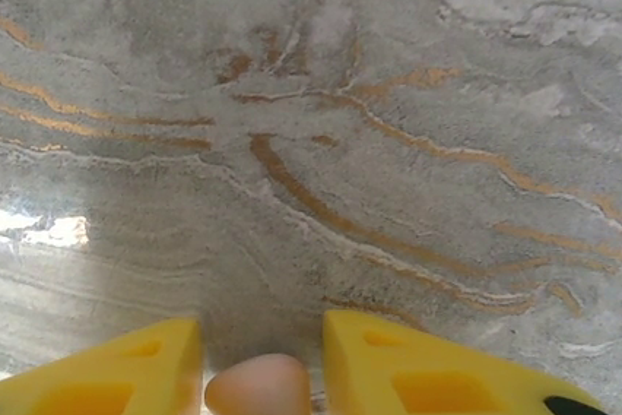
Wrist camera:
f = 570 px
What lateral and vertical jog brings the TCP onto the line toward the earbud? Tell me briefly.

1 millimeter to the left and 5 millimeters down, roughly.

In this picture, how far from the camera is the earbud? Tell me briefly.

89 millimeters or so.

